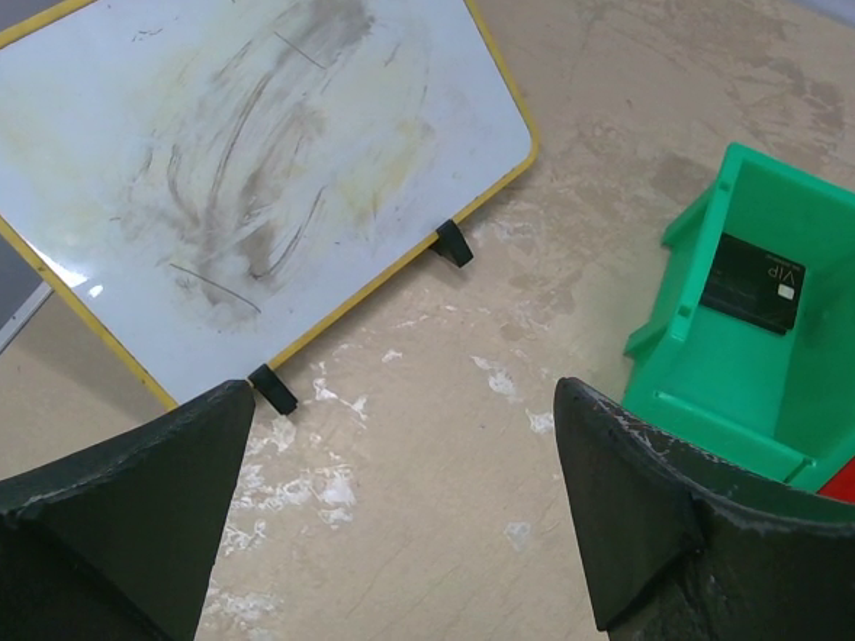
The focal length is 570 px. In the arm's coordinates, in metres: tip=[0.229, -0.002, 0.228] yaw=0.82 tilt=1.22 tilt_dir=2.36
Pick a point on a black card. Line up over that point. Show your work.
Black card: pixel (752, 284)
Going straight down, the gripper lands at: (391, 470)
Gap right in the image ≈ 0.252 m
Gap up in the image ≈ 0.124 m
Image right, in the arm's axes = (cos(yaw), sin(yaw)) = (cos(0.82), sin(0.82)) = (0.682, 0.731)
Image up, in the arm's axes = (-sin(yaw), cos(yaw)) = (-0.731, 0.682)
Move = gap right · image right + gap up · image up = 0.252 · (0.682, 0.731) + 0.124 · (-0.731, 0.682) = (0.081, 0.269) m
Target = tip + move = (0.229, -0.002) + (0.081, 0.269) = (0.310, 0.267) m
Length of the move = √(0.081² + 0.269²) = 0.281 m
Lined up to begin with (within 0.02 m)? 0.281 ≥ 0.02, so no
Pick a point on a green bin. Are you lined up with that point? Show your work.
Green bin: pixel (784, 402)
Going straight down, the gripper lands at: (391, 470)
Gap right in the image ≈ 0.259 m
Gap up in the image ≈ 0.042 m
Image right, in the arm's axes = (cos(yaw), sin(yaw)) = (cos(0.82), sin(0.82)) = (0.682, 0.731)
Image up, in the arm's axes = (-sin(yaw), cos(yaw)) = (-0.731, 0.682)
Move = gap right · image right + gap up · image up = 0.259 · (0.682, 0.731) + 0.042 · (-0.731, 0.682) = (0.146, 0.218) m
Target = tip + move = (0.229, -0.002) + (0.146, 0.218) = (0.375, 0.216) m
Length of the move = √(0.146² + 0.218²) = 0.262 m
Lined up (within 0.02 m)? 0.262 ≥ 0.02, so no
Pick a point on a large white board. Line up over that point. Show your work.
Large white board: pixel (224, 144)
Going straight down, the gripper lands at: (391, 470)
Gap right in the image ≈ -0.096 m
Gap up in the image ≈ 0.163 m
Image right, in the arm's axes = (cos(yaw), sin(yaw)) = (cos(0.82), sin(0.82)) = (0.682, 0.731)
Image up, in the arm's axes = (-sin(yaw), cos(yaw)) = (-0.731, 0.682)
Move = gap right · image right + gap up · image up = -0.096 · (0.682, 0.731) + 0.163 · (-0.731, 0.682) = (-0.185, 0.041) m
Target = tip + move = (0.229, -0.002) + (-0.185, 0.041) = (0.044, 0.039) m
Length of the move = √((-0.185)² + 0.041²) = 0.189 m
Lined up to begin with (within 0.02 m)? 0.189 ≥ 0.02, so no
